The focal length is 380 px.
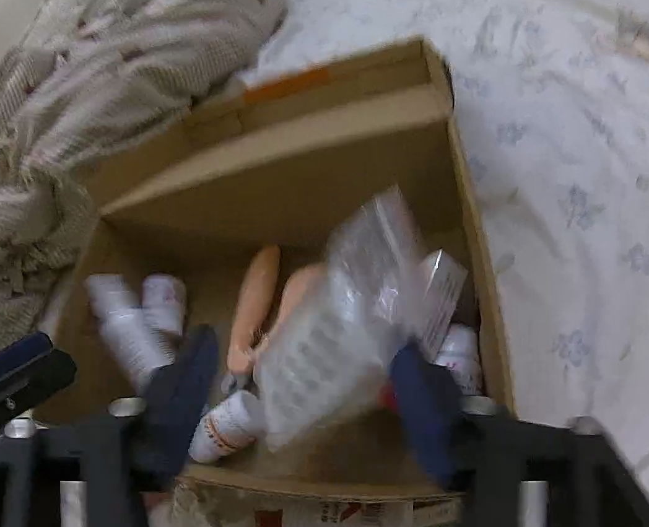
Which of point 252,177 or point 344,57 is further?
point 344,57

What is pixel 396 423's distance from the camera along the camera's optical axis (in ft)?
0.705

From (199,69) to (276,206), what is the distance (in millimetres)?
284

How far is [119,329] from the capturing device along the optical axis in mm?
243

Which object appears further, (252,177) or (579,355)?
(252,177)

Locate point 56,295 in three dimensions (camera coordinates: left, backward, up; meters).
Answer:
(0.359, -0.422, -0.051)

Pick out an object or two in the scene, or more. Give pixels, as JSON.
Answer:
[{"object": "white flowered bedsheet", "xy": [638, 192]}, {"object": "white perforated tray", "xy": [347, 309]}]

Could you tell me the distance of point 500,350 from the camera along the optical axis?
125 mm

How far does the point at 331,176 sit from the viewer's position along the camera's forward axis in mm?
233

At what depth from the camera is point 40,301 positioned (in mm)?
403

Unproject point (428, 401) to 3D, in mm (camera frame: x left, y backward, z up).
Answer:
(-25, -85, -33)

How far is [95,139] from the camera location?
1.097 ft

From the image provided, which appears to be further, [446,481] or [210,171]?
[210,171]

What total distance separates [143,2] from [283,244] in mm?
704

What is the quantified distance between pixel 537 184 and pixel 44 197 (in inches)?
19.40

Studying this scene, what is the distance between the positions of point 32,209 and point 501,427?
47.1 centimetres

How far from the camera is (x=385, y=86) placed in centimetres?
34.2

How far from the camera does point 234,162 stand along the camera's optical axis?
0.243 meters
